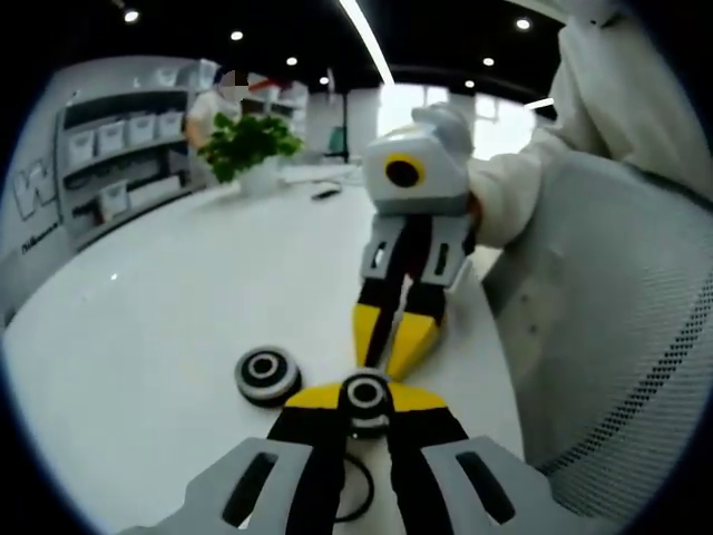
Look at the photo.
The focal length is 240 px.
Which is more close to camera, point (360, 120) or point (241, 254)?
Point (241, 254).

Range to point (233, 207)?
~584 millimeters.

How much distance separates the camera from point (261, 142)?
~598 millimeters.

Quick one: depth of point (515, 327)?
~201 millimeters.

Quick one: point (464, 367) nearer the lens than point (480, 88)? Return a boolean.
True

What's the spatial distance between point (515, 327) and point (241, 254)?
~360 millimeters.

